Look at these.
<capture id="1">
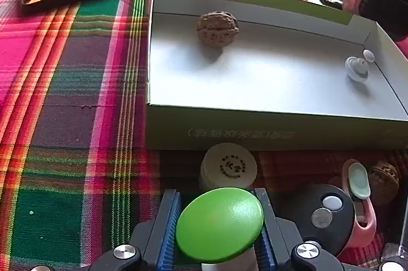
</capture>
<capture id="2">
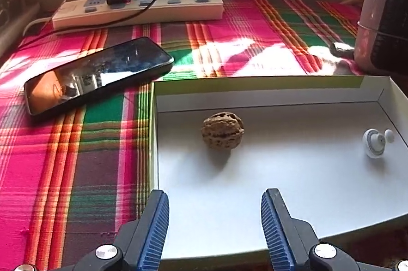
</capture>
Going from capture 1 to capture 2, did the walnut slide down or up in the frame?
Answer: down
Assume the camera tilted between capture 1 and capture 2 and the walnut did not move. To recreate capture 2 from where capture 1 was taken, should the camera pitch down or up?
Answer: up
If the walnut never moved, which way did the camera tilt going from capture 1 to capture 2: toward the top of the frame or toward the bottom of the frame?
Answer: toward the top of the frame
